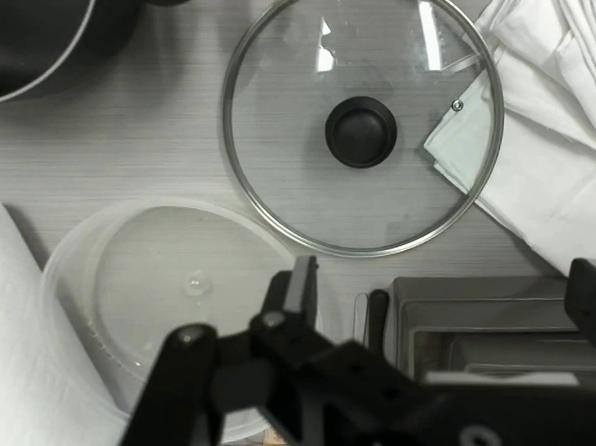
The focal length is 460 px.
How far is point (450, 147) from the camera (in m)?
0.412
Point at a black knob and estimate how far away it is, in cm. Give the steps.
Pixel: (361, 132)
Opposite edges: (338, 105), (384, 160)
Apparent span = sqrt((384 - 338)^2 + (160 - 105)^2) = 72 px
Real span ≈ 5.8 cm
Depth = focal length * real span / apparent span = 460 * 5.8 / 72 = 37.1 cm
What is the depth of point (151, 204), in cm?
43.7
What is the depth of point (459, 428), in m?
0.073
